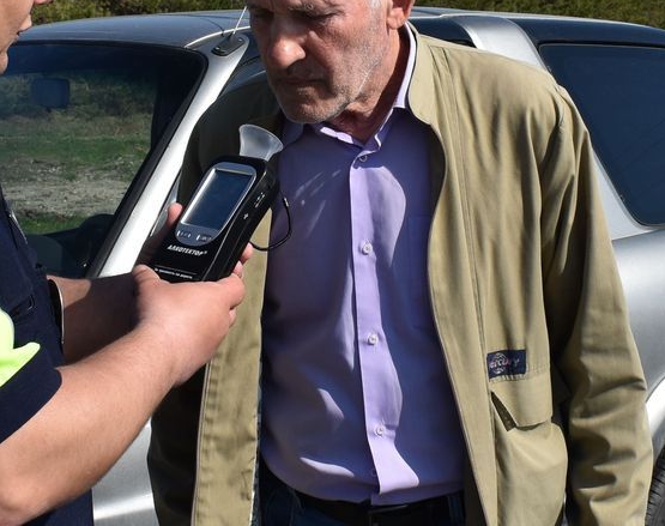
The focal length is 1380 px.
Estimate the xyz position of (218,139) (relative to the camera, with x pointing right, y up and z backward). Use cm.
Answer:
(-20, 21, -237)

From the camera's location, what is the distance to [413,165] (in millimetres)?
2271

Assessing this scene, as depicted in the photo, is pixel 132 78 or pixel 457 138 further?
pixel 132 78

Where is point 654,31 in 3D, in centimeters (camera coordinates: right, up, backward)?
(99, 71, -439)

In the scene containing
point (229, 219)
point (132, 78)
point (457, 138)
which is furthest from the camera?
point (132, 78)

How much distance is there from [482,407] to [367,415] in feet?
0.61

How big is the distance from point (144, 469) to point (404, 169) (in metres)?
1.05

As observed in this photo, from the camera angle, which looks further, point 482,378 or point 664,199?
point 664,199

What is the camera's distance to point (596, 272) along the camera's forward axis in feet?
7.50

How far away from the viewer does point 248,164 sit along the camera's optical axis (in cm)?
200

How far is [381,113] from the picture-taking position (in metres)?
2.32

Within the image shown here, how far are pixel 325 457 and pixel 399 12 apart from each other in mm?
740

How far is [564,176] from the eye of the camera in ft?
7.41

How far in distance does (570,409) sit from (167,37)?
1711mm

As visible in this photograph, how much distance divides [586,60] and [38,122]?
5.37 feet

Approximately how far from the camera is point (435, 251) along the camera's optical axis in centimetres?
221

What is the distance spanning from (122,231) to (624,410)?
1244 millimetres

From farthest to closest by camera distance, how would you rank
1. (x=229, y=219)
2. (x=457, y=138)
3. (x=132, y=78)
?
(x=132, y=78), (x=457, y=138), (x=229, y=219)

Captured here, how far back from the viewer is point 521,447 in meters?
2.26

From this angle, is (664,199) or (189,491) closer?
(189,491)

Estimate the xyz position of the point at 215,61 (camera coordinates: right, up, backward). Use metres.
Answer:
(-0.29, 0.50, -3.42)

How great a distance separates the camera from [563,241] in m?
2.28

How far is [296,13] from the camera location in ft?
7.12
